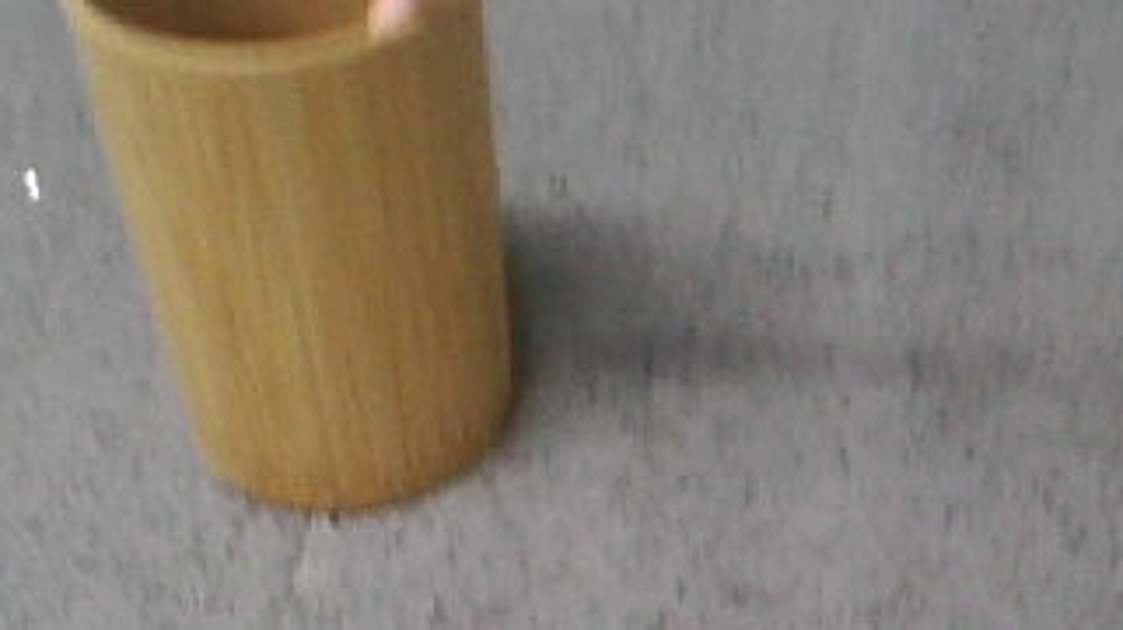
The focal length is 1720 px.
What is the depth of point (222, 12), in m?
0.384
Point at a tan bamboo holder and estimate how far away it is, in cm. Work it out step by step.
Pixel: (306, 166)
Opposite edges: (131, 225), (488, 124)
Apparent span = sqrt((488 - 131)^2 + (225 - 124)^2) = 371 px
Real span: about 7.6 cm
Depth = focal length * real span / apparent span = 1720 * 7.6 / 371 = 35.2 cm
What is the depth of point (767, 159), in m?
0.498
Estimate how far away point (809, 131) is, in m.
0.508
